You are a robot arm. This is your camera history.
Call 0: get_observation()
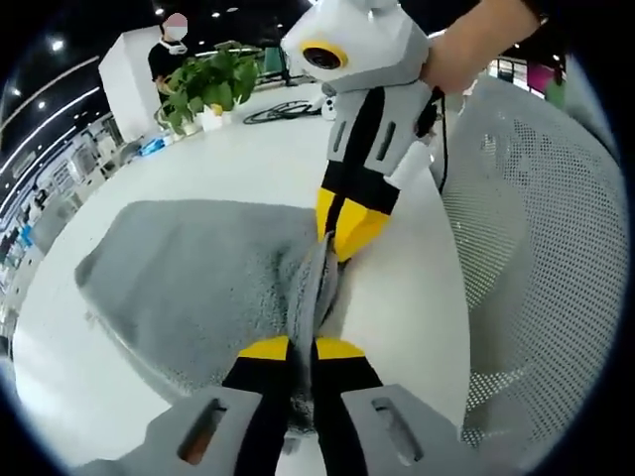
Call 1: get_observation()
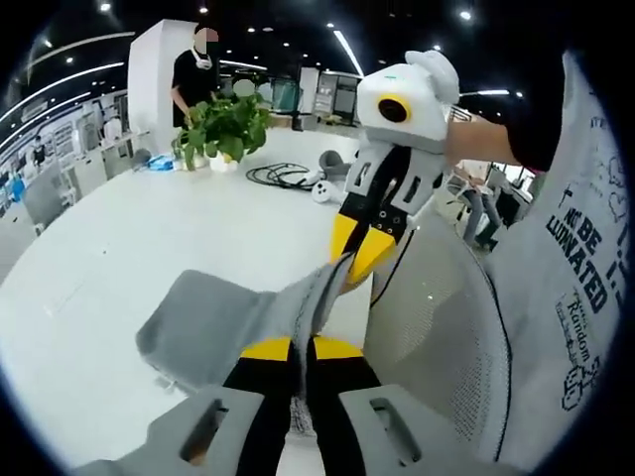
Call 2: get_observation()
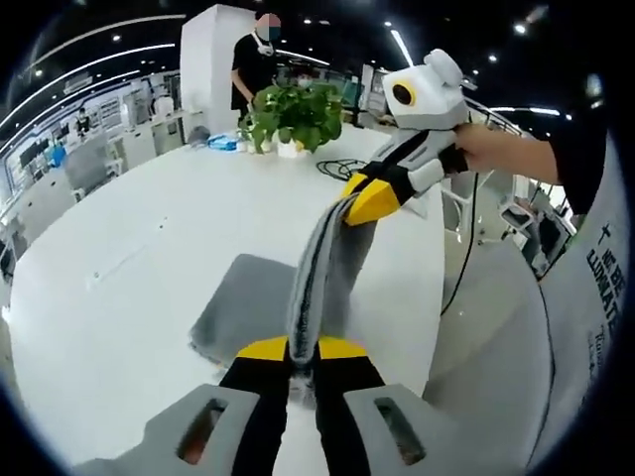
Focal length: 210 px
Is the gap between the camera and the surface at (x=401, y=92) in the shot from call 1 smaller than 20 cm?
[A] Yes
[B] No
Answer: A
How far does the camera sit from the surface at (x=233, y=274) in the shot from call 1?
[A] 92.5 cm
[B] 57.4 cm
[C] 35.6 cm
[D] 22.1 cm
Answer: C
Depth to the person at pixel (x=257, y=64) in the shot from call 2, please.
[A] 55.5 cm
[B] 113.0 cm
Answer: B
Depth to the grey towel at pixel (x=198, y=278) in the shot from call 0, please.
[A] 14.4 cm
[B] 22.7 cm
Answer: A
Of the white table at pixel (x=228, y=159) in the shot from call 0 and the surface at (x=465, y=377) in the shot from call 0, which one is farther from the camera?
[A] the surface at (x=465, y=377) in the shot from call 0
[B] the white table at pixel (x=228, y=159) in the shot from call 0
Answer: B
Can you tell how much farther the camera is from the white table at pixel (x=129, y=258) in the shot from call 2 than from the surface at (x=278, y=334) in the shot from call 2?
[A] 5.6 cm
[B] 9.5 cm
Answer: A
